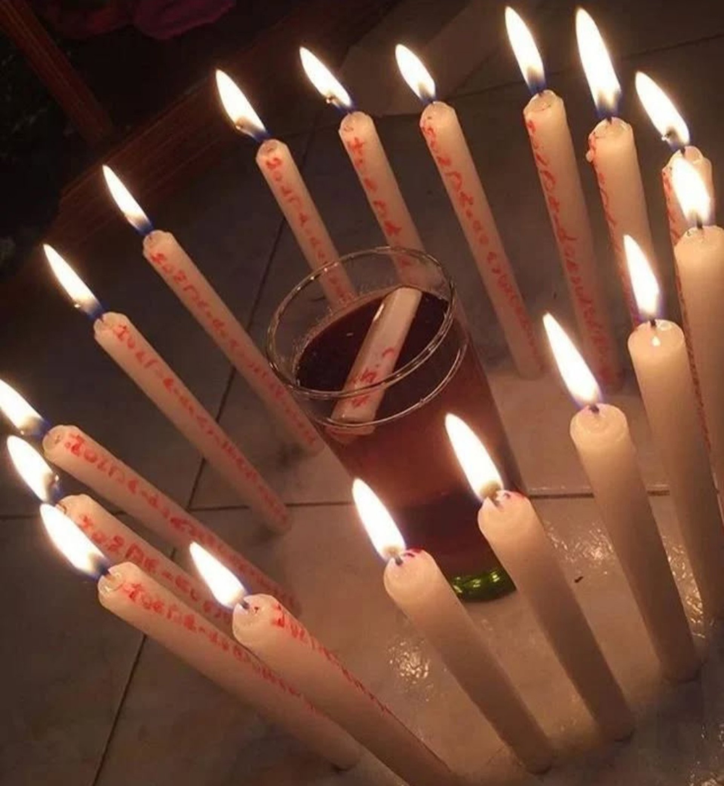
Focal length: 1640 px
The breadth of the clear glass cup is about 0.067 m.
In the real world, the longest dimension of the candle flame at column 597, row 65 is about 0.041 m.
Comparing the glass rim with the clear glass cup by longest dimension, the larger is the clear glass cup.
